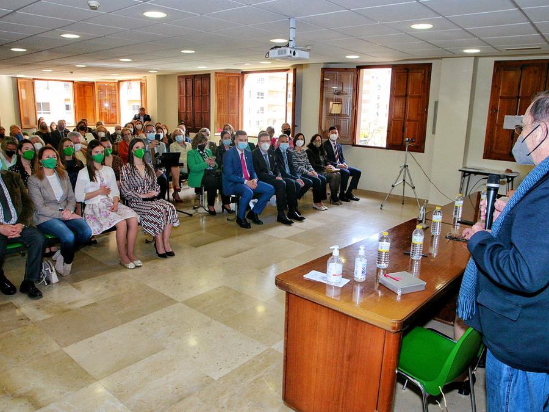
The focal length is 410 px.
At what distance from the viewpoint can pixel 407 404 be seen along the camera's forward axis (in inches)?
96.9

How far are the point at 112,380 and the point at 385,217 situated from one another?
5230 mm

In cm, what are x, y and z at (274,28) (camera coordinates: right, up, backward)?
(0, 217, -501)

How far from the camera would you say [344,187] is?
8116 mm

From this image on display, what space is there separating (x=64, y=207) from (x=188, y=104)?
27.2 ft

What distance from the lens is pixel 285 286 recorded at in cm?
215

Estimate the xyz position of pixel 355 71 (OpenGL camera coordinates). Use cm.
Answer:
(166, 278, -846)

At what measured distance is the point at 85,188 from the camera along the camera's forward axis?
426 cm

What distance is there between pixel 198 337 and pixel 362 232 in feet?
11.3

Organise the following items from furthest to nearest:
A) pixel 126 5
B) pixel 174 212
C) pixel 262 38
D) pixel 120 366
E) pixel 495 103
pixel 495 103
pixel 262 38
pixel 174 212
pixel 126 5
pixel 120 366

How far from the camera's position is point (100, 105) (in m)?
15.3

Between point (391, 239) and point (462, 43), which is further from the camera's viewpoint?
point (462, 43)

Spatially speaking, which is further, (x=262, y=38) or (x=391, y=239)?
(x=262, y=38)

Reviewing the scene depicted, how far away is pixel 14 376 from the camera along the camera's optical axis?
2.58 metres

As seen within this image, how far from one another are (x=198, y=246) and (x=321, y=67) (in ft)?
18.0

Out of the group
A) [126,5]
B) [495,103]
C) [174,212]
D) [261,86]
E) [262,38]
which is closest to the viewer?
[126,5]

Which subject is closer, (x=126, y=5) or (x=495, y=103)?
(x=126, y=5)

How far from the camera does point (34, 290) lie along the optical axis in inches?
144

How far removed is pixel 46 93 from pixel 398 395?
1561 cm

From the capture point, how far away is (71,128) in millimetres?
15104

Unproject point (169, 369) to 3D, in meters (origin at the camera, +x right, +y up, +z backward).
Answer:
(-0.70, -1.08, -2.70)

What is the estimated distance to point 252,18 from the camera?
4.41 meters

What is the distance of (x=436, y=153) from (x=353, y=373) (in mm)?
6606
